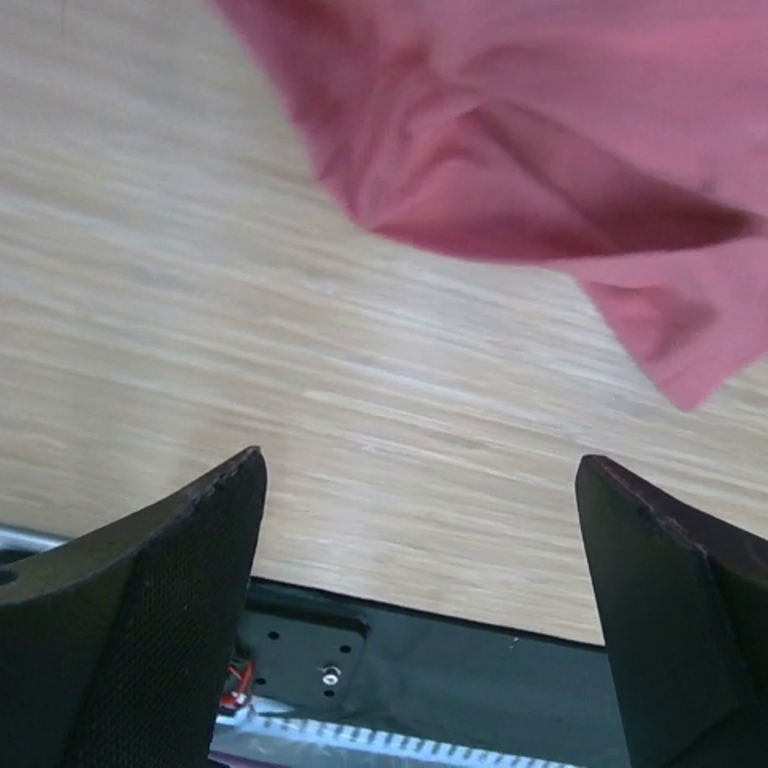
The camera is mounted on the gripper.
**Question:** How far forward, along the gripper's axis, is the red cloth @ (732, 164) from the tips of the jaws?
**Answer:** 125 mm.

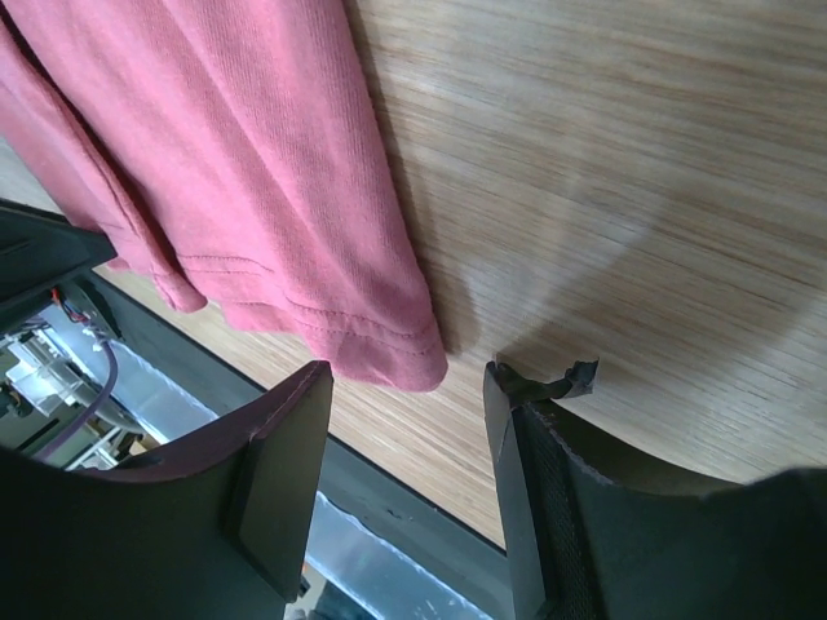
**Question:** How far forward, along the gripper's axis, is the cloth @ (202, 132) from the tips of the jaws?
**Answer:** 47 mm.

